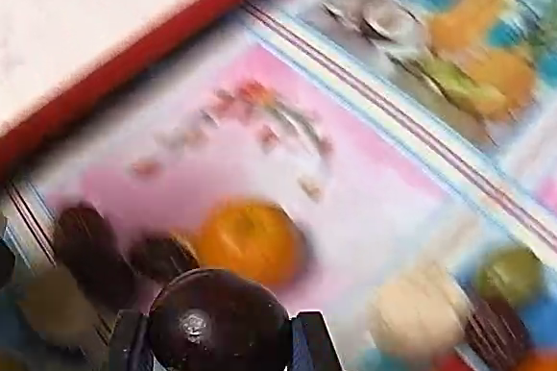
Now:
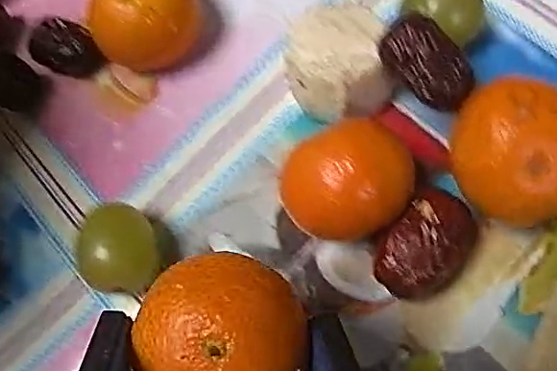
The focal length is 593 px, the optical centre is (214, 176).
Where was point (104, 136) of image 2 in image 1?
hidden
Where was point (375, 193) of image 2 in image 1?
out of view
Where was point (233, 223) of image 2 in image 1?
out of view
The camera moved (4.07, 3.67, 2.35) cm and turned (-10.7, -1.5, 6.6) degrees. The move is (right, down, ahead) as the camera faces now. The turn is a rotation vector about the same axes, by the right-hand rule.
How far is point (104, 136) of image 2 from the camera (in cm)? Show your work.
In image 1: hidden, so can't triangulate
Depth by eye ≈ 19.4 cm
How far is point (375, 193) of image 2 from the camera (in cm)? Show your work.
In image 1: out of view, so can't triangulate
Depth by eye ≈ 13.4 cm
